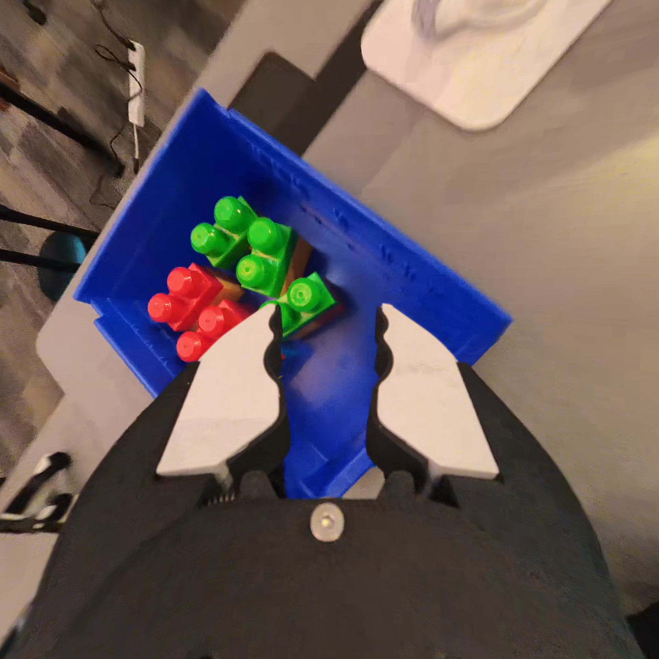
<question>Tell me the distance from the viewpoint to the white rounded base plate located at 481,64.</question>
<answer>About 0.250 m.</answer>
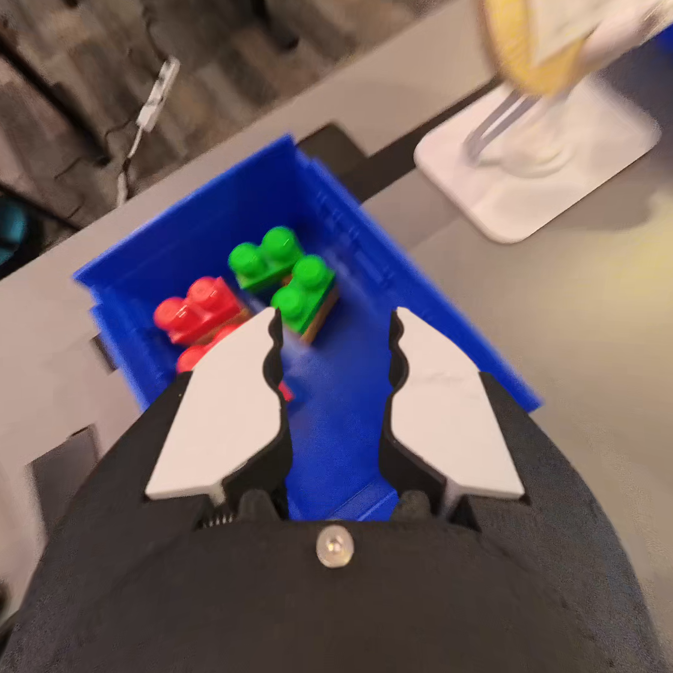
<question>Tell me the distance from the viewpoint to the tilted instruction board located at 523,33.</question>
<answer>About 0.157 m.</answer>
